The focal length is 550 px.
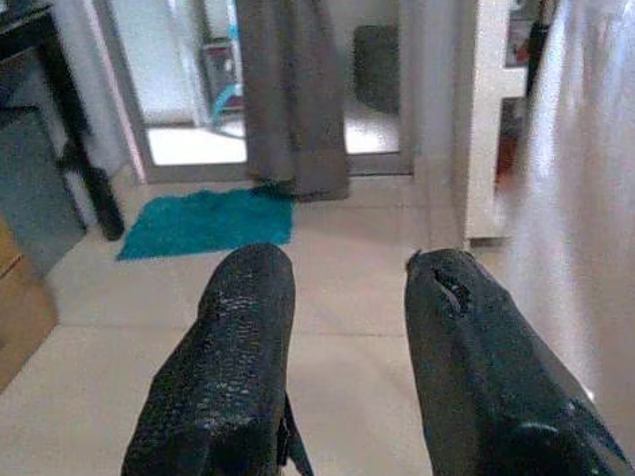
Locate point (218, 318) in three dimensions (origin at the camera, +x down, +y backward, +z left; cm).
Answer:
(1.0, -6.9, 1.3)

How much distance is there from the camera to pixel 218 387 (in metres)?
0.061

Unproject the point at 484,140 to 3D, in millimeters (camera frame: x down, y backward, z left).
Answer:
(-209, -1172, -359)

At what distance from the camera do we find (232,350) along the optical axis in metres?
0.065

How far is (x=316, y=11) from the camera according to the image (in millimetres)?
1266

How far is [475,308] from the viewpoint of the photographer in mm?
74

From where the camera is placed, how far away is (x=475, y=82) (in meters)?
1.108

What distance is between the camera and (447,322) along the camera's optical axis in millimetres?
73

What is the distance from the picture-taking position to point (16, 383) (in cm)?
110.6

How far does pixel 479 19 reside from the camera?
104.9cm

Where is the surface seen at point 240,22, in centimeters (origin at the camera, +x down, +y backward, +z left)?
(-52.2, -130.4, 18.8)

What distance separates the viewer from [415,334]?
0.094 metres
